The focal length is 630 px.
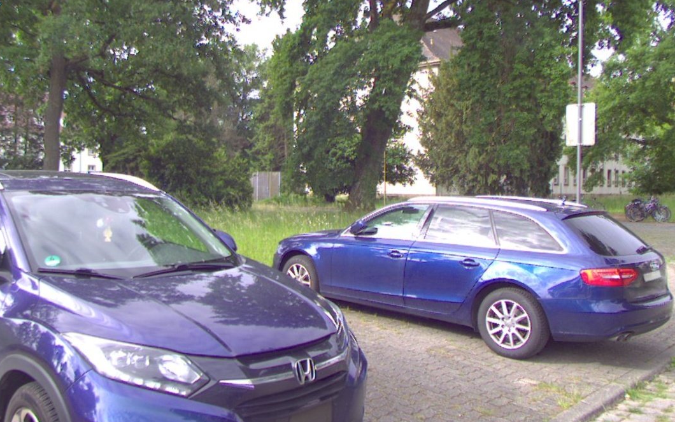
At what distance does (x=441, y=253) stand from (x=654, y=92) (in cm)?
4863

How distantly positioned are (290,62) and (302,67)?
102 centimetres

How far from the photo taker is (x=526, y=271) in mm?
6134

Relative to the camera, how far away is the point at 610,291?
5822 millimetres

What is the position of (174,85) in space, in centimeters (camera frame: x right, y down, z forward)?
(-671, -497, 2511)

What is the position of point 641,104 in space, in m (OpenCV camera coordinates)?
(25.51, -8.81, 57.70)

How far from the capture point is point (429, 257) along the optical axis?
22.3 ft

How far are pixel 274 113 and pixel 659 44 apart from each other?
34279mm

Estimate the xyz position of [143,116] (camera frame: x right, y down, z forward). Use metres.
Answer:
(-8.87, -4.15, 27.91)

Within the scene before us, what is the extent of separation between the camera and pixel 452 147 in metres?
43.5

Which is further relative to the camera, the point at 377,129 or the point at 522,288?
the point at 377,129

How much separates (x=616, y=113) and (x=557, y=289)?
169ft

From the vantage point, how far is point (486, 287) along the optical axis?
6.54m

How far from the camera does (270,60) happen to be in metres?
31.0

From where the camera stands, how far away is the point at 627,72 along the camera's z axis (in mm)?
51087

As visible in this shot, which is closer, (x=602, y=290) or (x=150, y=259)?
(x=150, y=259)

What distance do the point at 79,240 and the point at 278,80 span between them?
1048 inches

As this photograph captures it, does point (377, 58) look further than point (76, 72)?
No

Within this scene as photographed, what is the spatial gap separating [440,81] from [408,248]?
4062 cm

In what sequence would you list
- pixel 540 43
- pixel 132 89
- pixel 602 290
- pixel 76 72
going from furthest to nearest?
pixel 132 89 > pixel 76 72 > pixel 540 43 > pixel 602 290

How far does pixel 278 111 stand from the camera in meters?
30.0

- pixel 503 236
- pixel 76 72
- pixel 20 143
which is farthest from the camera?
pixel 20 143

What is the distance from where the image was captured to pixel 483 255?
643cm
